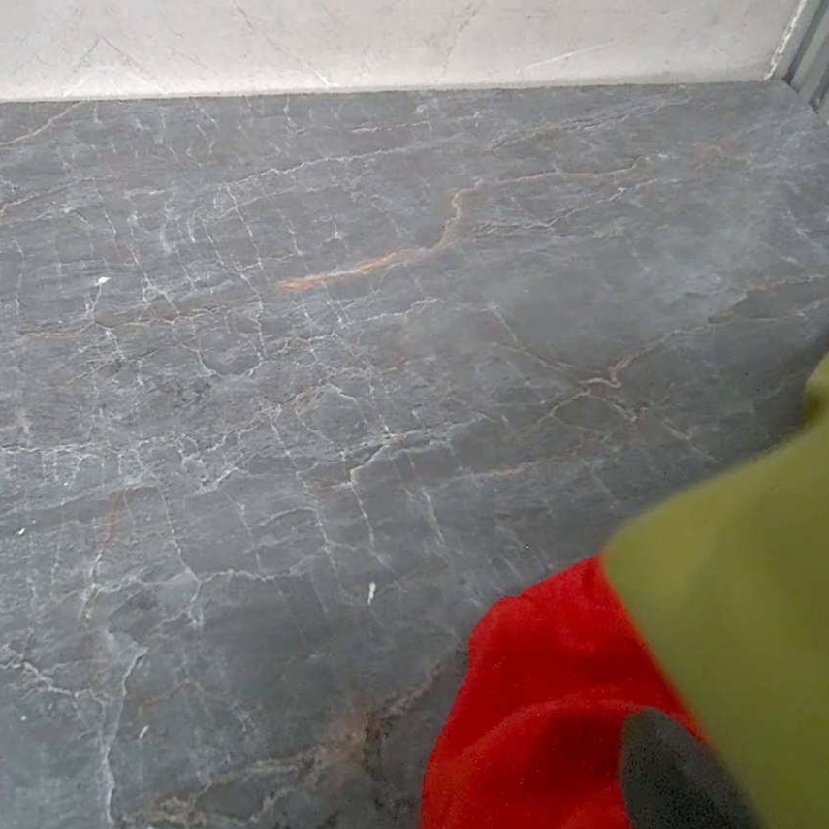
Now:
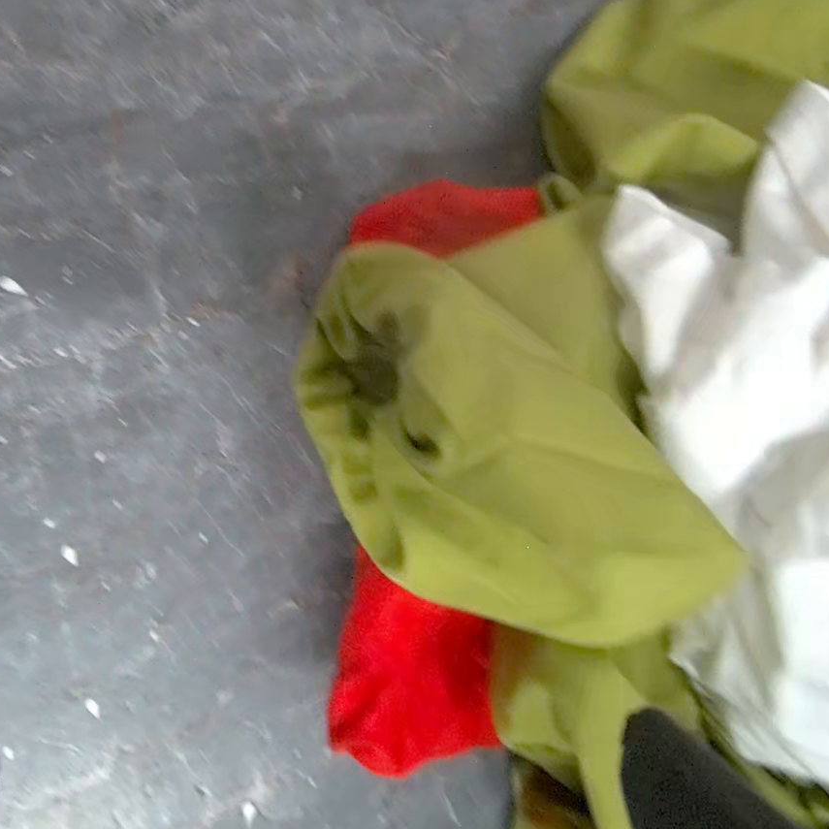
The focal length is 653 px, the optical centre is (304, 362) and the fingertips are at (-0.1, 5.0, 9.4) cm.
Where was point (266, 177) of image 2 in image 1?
[320, 568]
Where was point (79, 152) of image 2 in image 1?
[56, 547]
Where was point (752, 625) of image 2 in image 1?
out of view
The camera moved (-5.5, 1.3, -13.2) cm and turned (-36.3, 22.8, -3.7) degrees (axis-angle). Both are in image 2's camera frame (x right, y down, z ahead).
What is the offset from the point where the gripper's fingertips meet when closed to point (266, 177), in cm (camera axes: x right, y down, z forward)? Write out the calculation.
Same point in image 1: (320, 568)
Lens distortion: small
With the camera's turn undone = (320, 568) rotated by (36.3, -22.8, 3.7) degrees = (37, 124)
Shift in x = 37 - 266 = -229 px
Pixels from centre = 37 - 304 = -267 px
Depth = (focal length * move right - pixels from centre * move ahead) / shift = (653 * (-5.5) - (-267) * (-13.2)) / (-229) = (-3591.5 - 3524.4) / (-229) = -7115.9 / (-229) = 31.1 cm
Right of the camera: about -1.8 cm
Down from the camera: about -8.2 cm
From the fingertips = (right, down, depth) - fingertips = (-1.8, -8.2, 31.1) - (-0.1, 5.0, 9.4) = (-1.7, -13.2, 21.7) cm
Between the fingers? no
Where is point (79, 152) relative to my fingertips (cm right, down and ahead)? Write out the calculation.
Same point in image 1: (56, 547)
Lens distortion: small
With the camera's turn undone = (56, 547) rotated by (36.3, -22.8, 3.7) degrees = (-345, 69)
Shift in x = -345 - 79 = -424 px
Pixels from centre = -345 - 304 = -649 px
Depth = (focal length * move right - pixels from centre * move ahead) / shift = (653 * (-5.5) - (-649) * (-13.2)) / (-424) = (-3591.5 - 8566.8) / (-424) = -12158.3 / (-424) = 28.7 cm
Right of the camera: about -9.9 cm
Down from the camera: about -8.7 cm
From the fingertips = (right, down, depth) - fingertips = (-9.9, -8.7, 28.7) - (-0.1, 5.0, 9.4) = (-9.8, -13.7, 19.3) cm
Between the fingers? no
